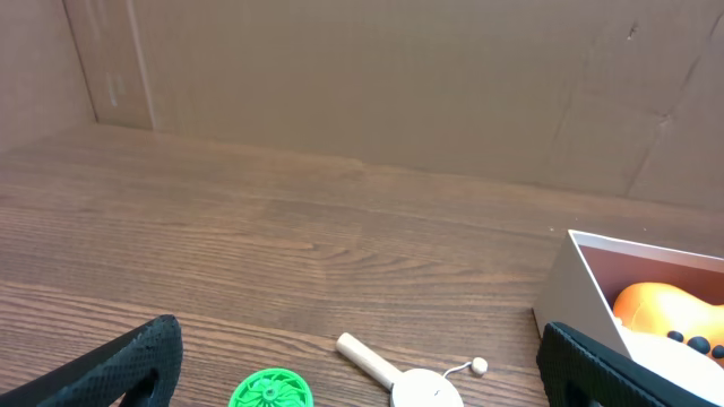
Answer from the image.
The left-right offset of the orange toy with respect to the end effector is 22.5 cm right.
Ignoring sideways offset, the orange toy is ahead of the fingertips along the tool axis by 14.3 cm.
